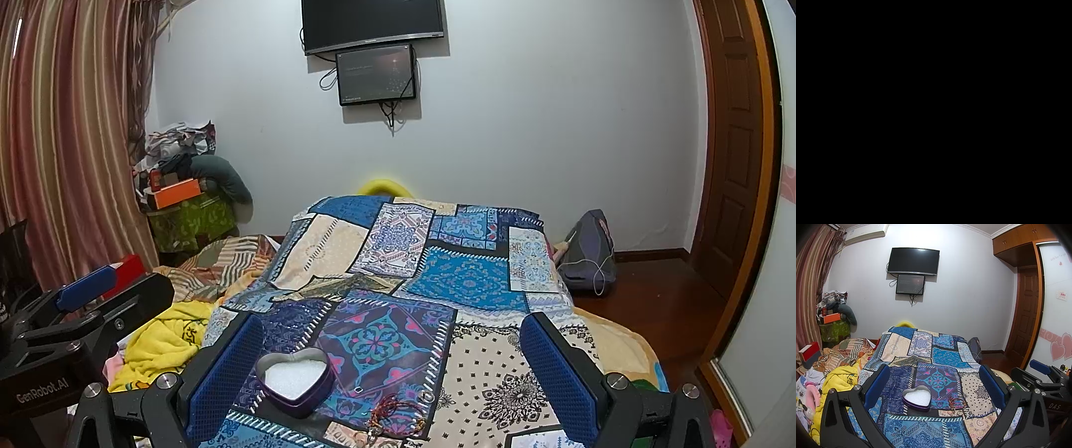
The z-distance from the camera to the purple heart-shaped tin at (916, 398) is 0.30 meters.
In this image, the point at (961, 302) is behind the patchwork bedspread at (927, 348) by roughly 0.81 meters.
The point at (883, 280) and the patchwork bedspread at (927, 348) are 1.27 meters apart.
